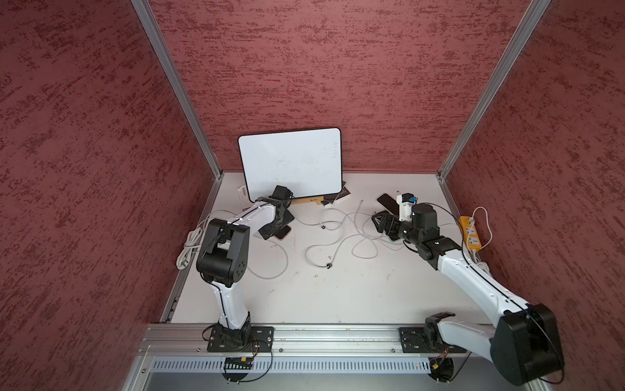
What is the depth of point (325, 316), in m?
0.80
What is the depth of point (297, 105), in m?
0.98
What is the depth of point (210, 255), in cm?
51.6
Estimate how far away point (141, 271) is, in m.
0.74
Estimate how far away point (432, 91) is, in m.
0.94
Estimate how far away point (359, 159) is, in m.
1.21
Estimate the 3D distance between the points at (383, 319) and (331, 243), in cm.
32.5
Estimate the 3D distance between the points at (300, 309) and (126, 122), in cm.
79.6
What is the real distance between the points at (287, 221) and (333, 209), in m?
0.25
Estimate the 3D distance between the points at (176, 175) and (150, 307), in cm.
47.3
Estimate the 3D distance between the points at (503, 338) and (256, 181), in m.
0.89
